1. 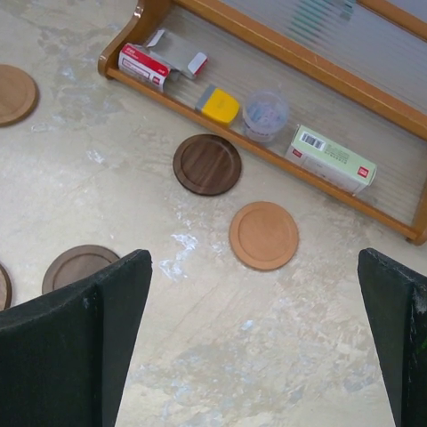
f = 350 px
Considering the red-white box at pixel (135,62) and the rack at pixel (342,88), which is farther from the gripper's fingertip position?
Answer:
red-white box
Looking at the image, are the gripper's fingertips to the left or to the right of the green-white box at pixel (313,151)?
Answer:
left
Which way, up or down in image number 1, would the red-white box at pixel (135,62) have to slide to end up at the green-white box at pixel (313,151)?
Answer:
down
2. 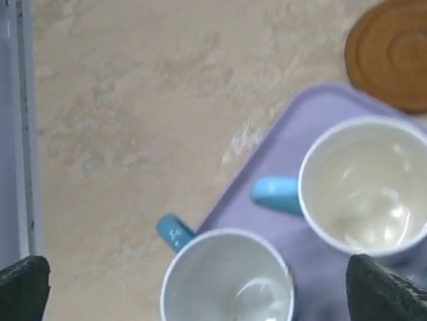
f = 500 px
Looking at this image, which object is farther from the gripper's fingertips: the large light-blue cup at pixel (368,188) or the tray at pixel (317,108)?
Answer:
tray
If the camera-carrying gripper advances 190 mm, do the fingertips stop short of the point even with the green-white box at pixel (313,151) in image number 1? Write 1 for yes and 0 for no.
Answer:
1
